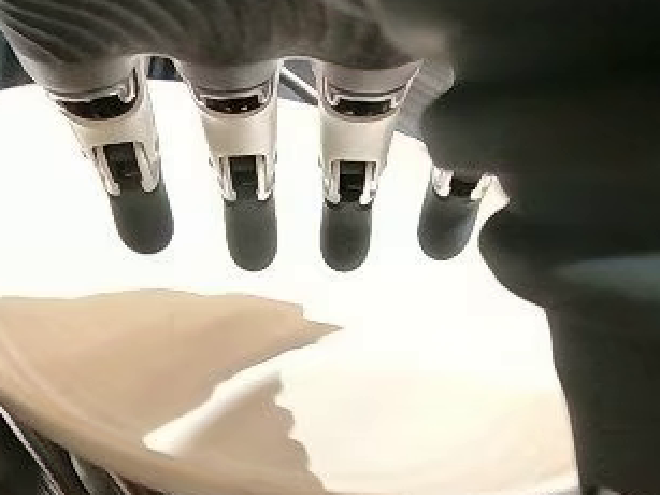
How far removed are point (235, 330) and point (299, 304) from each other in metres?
0.03

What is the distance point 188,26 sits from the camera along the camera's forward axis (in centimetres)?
8.8

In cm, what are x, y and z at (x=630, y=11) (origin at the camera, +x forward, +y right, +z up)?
(5.3, 2.1, 1.6)

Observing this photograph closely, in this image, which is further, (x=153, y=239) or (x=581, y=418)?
(x=153, y=239)

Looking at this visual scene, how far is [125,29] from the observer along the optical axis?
0.09 meters

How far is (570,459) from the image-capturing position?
15.9 cm

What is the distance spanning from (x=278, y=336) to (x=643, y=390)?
6.35 inches

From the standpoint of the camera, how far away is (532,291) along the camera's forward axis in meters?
0.07

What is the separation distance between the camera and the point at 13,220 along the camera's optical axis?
0.21 m

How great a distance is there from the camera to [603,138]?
5.7cm

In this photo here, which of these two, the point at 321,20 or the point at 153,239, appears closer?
the point at 321,20

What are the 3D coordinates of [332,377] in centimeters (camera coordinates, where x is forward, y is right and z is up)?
(20.2, 0.1, -3.9)

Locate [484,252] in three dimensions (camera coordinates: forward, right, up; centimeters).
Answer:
(7.2, 1.6, -0.1)

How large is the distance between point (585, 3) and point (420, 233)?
0.406 feet

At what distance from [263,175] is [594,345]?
11.0 centimetres

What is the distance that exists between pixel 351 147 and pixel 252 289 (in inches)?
3.72

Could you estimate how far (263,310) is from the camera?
0.23m

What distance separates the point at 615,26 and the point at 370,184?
0.11m

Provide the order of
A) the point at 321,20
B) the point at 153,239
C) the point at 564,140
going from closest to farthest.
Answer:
the point at 564,140
the point at 321,20
the point at 153,239

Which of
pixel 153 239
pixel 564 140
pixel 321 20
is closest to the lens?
pixel 564 140

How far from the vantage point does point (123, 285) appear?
214mm

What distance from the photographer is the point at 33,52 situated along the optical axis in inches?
3.88

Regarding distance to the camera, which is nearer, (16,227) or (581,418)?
(581,418)
